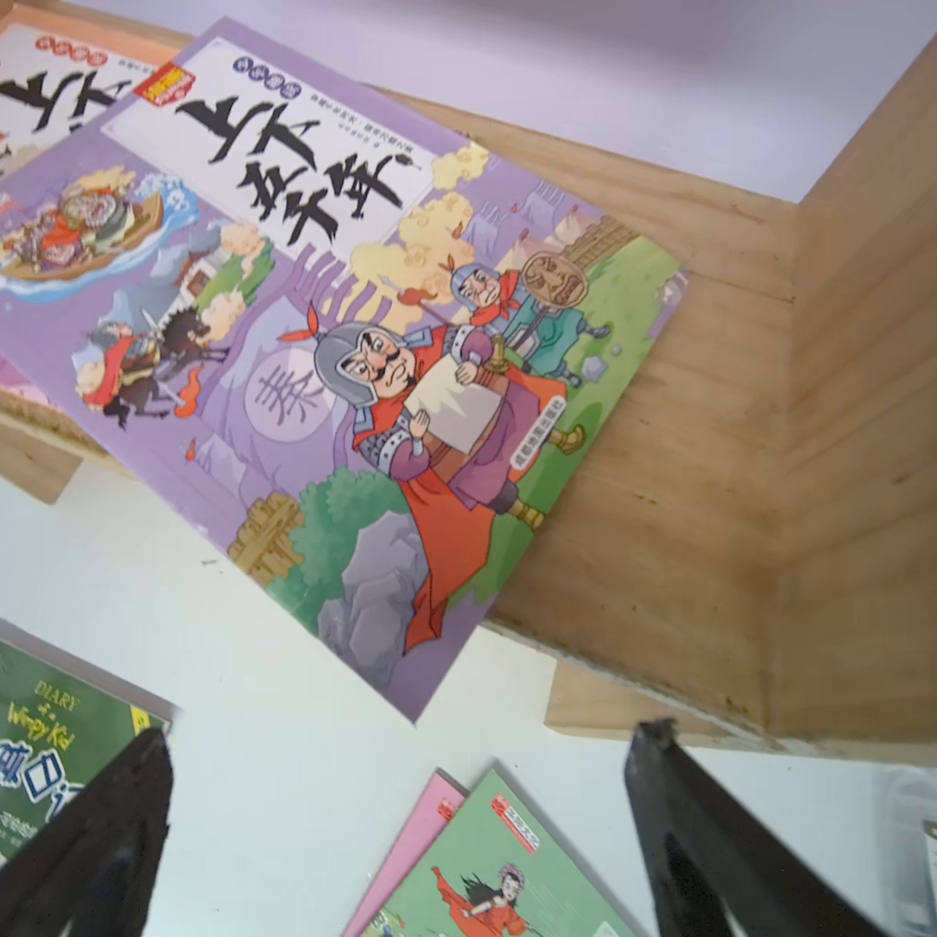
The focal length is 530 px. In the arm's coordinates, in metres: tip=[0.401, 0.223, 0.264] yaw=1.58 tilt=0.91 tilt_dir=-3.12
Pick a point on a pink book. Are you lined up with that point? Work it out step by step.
Pink book: at (411, 845)
Going straight down, the gripper lands at: (404, 739)
Offset right in the image ≈ 0.005 m
Offset up in the image ≈ -0.051 m
Image right, in the arm's axes = (cos(yaw), sin(yaw)) = (cos(1.58), sin(1.58)) = (-0.009, 1.000)
Image up, in the arm's axes = (-sin(yaw), cos(yaw)) = (-1.000, -0.009)
Move = offset right × image right + offset up × image up = 0.005 × (-0.009, 1.000) + (-0.051) × (-1.000, -0.009) = (0.051, 0.005) m
Goal = tip + move = (0.401, 0.223) + (0.051, 0.005) = (0.452, 0.228) m
Distance to move = √(0.051² + 0.005²) = 0.051 m
Lined up (within 0.02 m)? 0.051 ≥ 0.02, so no
